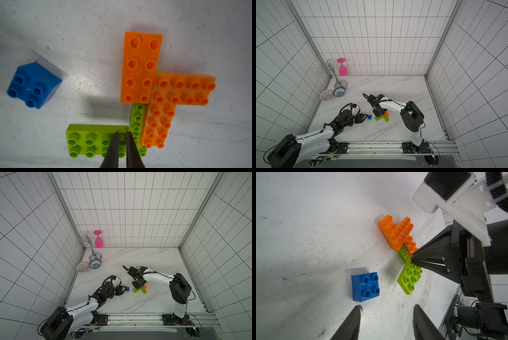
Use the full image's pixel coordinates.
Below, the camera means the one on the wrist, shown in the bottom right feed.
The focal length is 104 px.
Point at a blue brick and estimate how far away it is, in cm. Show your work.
Position in the image: (365, 287)
Endpoints: (352, 289), (378, 285)
Apparent span = sqrt((378 - 352)^2 + (289 - 285)^2) = 26 px
Physical span: about 3.6 cm
Distance = focal length * physical span / apparent span = 104 * 3.6 / 26 = 14.4 cm
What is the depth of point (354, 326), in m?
0.08
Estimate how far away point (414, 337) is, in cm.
21.5
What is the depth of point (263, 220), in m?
0.10
